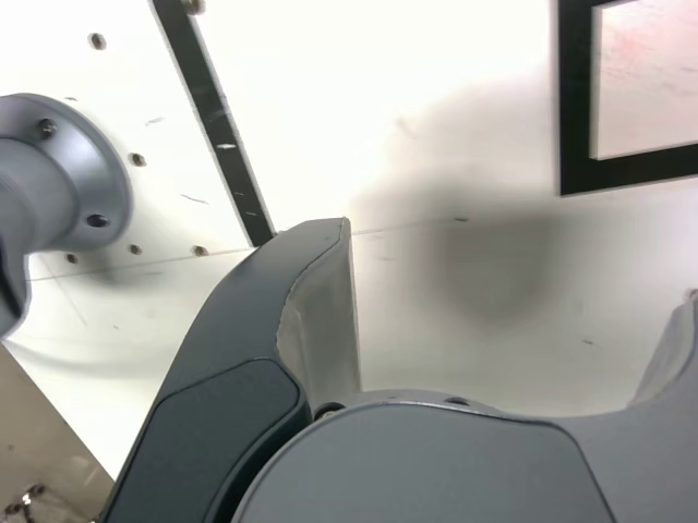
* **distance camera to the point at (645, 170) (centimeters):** 22
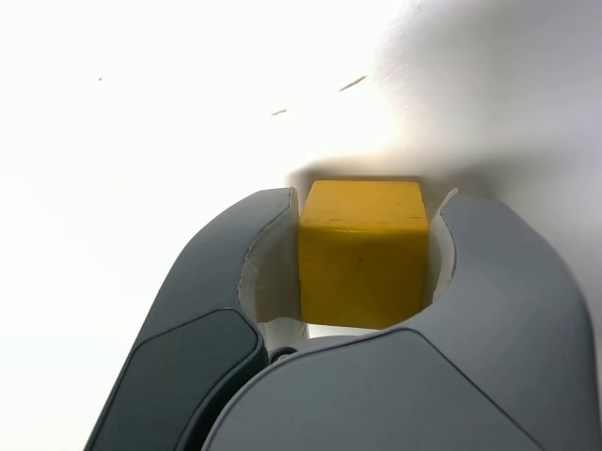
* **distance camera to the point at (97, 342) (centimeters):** 24
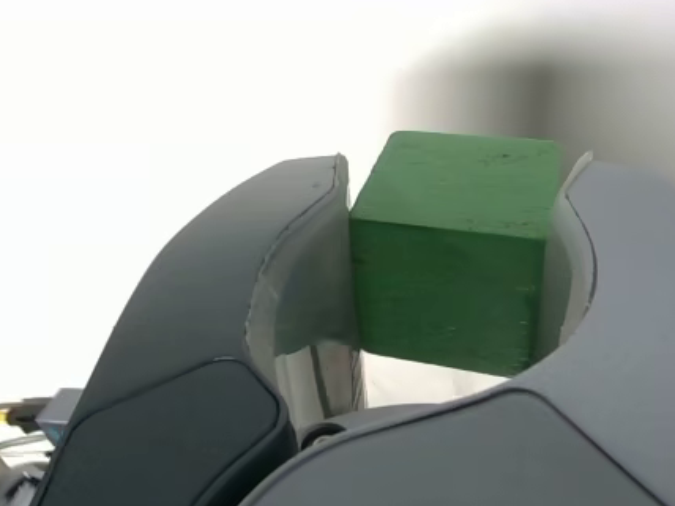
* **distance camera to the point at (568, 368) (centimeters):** 7
